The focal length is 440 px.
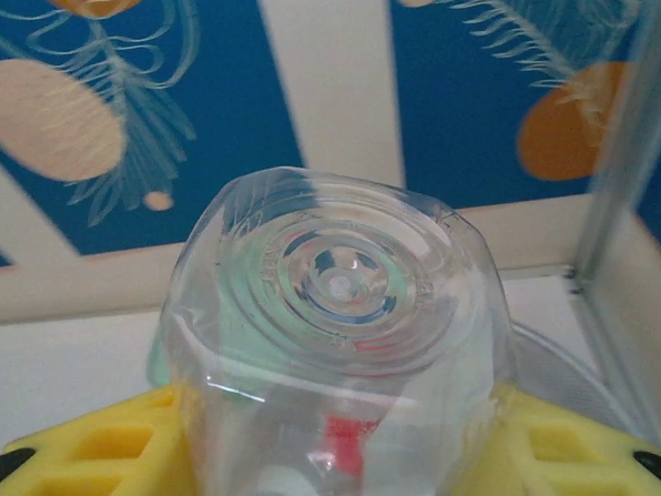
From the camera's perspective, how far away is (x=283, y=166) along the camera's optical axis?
1.902 ft

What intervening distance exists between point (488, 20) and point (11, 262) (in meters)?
0.802

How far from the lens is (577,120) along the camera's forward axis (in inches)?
20.47

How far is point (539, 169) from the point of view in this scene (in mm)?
573

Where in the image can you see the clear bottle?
[333,314]

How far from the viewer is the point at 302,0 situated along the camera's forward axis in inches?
16.84

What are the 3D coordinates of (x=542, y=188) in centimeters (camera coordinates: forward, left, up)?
(59.6, -29.1, 8.2)

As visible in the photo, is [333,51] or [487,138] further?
[487,138]

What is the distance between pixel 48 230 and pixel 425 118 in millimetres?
591

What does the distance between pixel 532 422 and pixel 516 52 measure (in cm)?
48.6

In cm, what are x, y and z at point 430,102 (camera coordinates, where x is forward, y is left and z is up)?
(50.6, -11.7, 16.9)

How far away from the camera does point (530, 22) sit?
0.440 meters

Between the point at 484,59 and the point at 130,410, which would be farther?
the point at 484,59

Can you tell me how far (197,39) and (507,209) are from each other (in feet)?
1.506

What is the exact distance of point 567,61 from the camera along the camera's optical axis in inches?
18.41

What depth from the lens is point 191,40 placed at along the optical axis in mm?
458

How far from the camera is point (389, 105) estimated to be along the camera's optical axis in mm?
511

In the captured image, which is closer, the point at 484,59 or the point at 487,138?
the point at 484,59
